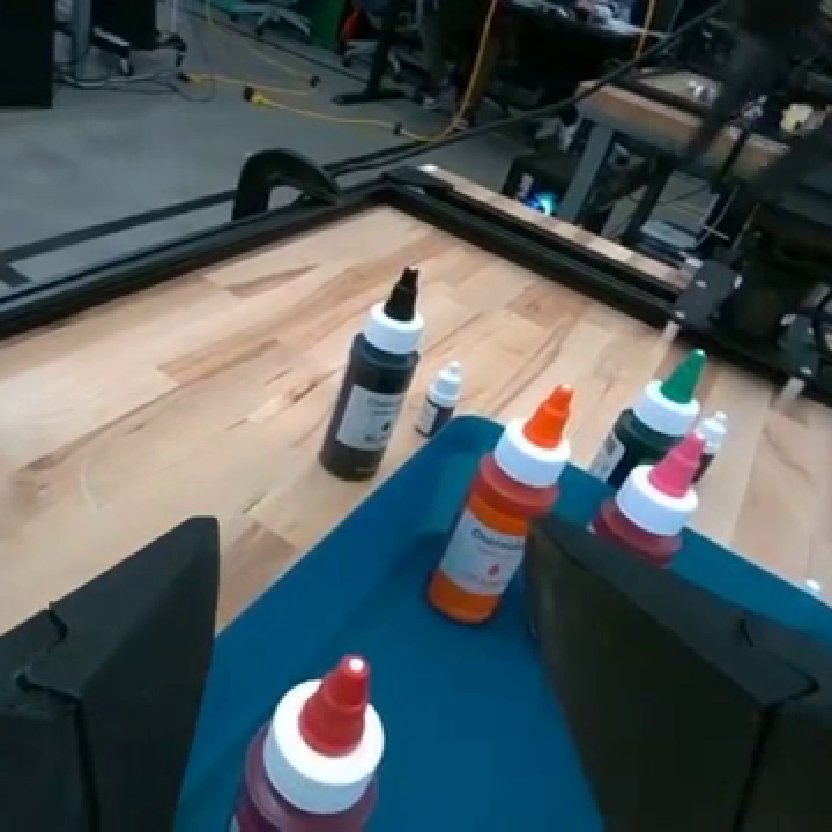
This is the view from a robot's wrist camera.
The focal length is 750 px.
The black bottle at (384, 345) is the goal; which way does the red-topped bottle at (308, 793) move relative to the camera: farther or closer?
farther

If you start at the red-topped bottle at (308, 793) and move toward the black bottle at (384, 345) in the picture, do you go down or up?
up

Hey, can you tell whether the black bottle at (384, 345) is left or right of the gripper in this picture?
right

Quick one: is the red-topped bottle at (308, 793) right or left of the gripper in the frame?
left

